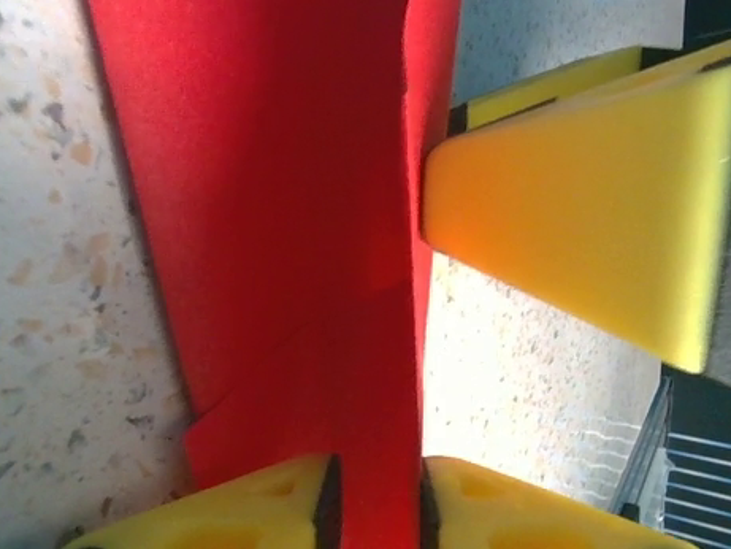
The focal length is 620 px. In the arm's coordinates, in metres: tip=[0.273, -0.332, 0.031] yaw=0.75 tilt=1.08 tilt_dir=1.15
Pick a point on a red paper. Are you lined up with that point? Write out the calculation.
Red paper: pixel (275, 119)
Spot straight below the gripper: (377, 486)
Gap right in the image ≈ -0.012 m
Gap up in the image ≈ 0.053 m
Image right, in the arm's axes = (cos(yaw), sin(yaw)) = (cos(0.75), sin(0.75)) = (0.732, 0.682)
Image up, in the arm's axes = (-sin(yaw), cos(yaw)) = (-0.682, 0.732)
Move = gap right × image right + gap up × image up = -0.012 × (0.732, 0.682) + 0.053 × (-0.682, 0.732) = (-0.045, 0.031) m
Goal = tip + move = (0.273, -0.332) + (-0.045, 0.031) = (0.228, -0.301) m
Distance to move = √((-0.045)² + 0.031²) = 0.055 m
Lined up (within 0.02 m)? 0.055 ≥ 0.02, so no
